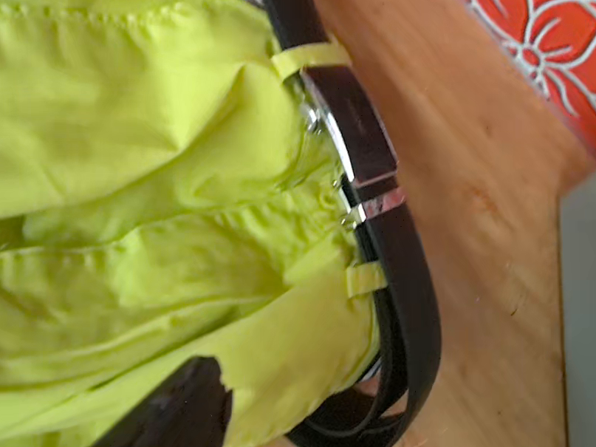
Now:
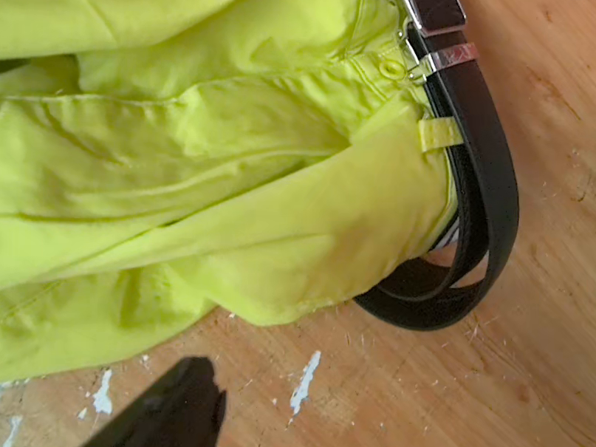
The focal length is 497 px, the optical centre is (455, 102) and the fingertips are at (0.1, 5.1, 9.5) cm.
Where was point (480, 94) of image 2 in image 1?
[407, 236]
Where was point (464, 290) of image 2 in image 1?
[389, 421]
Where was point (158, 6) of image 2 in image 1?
[107, 166]
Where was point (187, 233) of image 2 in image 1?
[112, 396]
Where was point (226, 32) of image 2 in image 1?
[173, 172]
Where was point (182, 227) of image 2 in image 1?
[108, 390]
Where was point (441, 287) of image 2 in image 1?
[366, 420]
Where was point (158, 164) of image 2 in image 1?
[92, 318]
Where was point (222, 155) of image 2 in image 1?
[156, 306]
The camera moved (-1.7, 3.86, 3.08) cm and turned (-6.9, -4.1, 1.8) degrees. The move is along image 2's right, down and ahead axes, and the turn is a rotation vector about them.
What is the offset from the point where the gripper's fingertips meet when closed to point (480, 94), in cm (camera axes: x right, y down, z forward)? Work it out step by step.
Match in image 1: (407, 236)
Lens distortion: small, but non-square pixels can throw off triangulation
Estimated depth ≈ 23.9 cm
Right of the camera = (x − centre x) × depth ÷ focal length = (480 − 455) × 23.9 ÷ 497 = 1.2 cm
Down from the camera = (y − centre y) × depth ÷ focal length = (94 − 102) × 23.9 ÷ 497 = -0.4 cm
Offset = (right, down, depth) − fingertips = (1.2, -0.4, 23.9) − (0.1, 5.1, 9.5) = (1.1, -5.5, 14.4) cm
If I closed now, would that point be between the fingertips? no
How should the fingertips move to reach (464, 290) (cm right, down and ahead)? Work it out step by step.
Match in image 1: (389, 421)
Lens distortion: small, but non-square pixels can throw off triangulation
Estimated depth ≈ 25.1 cm
Right of the camera ≈ 0.5 cm
Down from the camera ≈ 8.9 cm
Offset = (right, down, depth) − fingertips = (0.5, 8.9, 25.1) − (0.1, 5.1, 9.5) = (0.4, 3.8, 15.6) cm
If I closed now, would that point be between the fingertips? no
